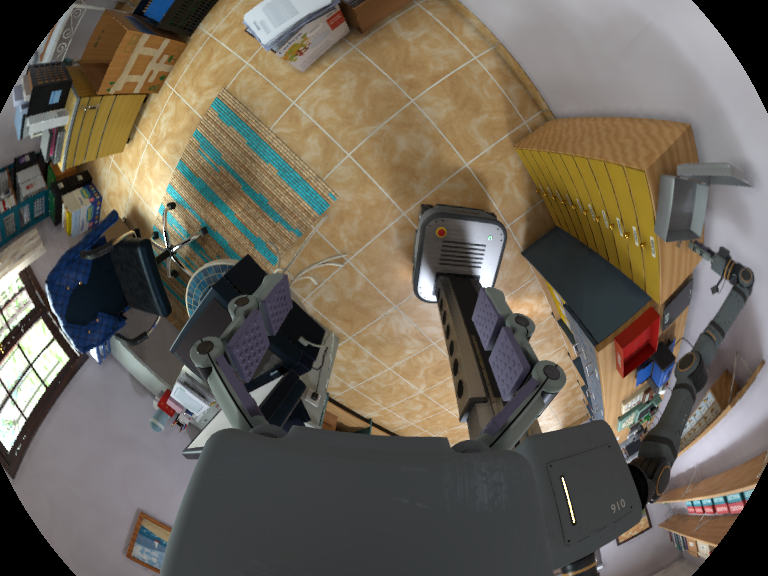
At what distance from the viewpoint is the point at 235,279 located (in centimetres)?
53.1

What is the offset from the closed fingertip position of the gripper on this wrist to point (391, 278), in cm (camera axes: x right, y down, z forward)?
(4.4, -6.0, 133.9)

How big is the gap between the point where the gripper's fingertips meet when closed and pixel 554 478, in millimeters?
381

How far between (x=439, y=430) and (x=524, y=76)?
119.82 inches

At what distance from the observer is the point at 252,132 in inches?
41.13

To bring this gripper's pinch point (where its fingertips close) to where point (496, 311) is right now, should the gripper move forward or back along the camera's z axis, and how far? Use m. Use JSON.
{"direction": "back", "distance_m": 0.027}

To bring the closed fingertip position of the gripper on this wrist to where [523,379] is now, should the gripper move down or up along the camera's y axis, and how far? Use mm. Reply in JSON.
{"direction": "down", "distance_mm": 31}

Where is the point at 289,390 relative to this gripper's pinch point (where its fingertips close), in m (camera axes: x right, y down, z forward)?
(-0.208, 0.222, 0.364)

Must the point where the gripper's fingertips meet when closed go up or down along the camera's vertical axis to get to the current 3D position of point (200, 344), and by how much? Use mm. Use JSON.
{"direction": "down", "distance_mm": 17}

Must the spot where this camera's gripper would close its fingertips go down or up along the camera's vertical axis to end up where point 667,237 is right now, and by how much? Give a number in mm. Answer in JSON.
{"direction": "up", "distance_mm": 134}

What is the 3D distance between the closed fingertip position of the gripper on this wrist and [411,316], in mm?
1497

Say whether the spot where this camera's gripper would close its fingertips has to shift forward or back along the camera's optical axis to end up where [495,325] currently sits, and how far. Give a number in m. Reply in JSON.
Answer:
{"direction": "back", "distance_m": 0.028}

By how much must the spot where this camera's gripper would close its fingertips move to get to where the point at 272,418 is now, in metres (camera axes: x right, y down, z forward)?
(-0.222, 0.256, 0.288)

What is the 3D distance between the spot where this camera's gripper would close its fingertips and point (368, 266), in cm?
131.4

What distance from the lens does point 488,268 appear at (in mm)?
1141

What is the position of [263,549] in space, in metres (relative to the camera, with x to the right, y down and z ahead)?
(-0.020, 0.044, 0.023)

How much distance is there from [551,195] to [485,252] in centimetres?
44.9

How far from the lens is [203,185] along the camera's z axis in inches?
46.72

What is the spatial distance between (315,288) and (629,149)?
1.632 meters

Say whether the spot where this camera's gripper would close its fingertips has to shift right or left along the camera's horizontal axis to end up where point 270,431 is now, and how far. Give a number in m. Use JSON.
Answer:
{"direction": "left", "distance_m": 0.030}
